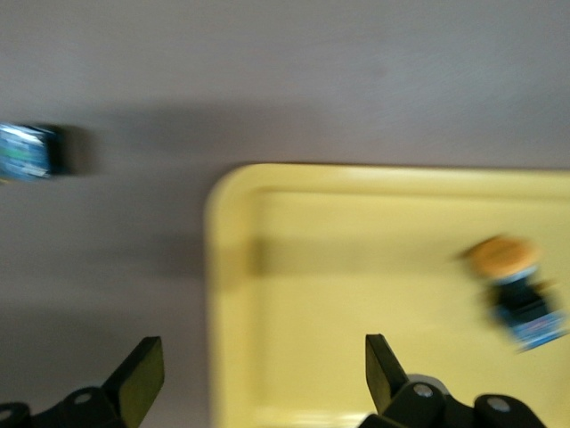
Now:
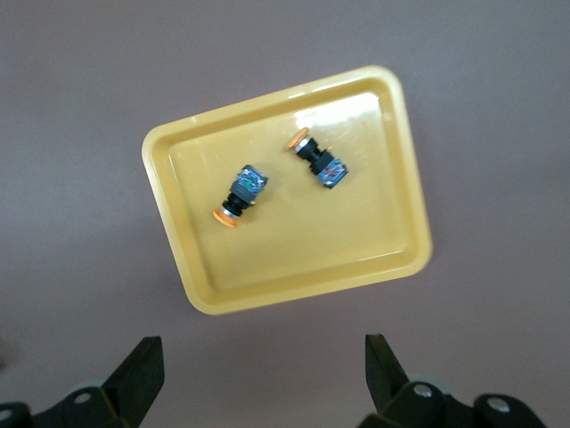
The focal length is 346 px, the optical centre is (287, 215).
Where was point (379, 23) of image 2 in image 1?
out of view
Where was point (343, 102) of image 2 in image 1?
out of view
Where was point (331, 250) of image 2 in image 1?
hidden
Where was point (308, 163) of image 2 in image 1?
[484, 287]
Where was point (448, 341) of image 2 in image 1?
out of view
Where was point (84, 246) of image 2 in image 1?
[50, 309]
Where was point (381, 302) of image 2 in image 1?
out of view
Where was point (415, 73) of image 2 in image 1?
out of view
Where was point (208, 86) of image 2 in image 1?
[371, 114]
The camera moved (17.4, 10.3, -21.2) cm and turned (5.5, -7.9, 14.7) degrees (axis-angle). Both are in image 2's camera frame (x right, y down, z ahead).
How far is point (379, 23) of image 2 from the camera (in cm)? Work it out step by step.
Same point in image 1: out of view, so can't triangulate
Estimated depth: about 41.0 cm
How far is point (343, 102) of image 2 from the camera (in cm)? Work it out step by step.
Same point in image 1: out of view, so can't triangulate
Estimated depth: about 43.2 cm
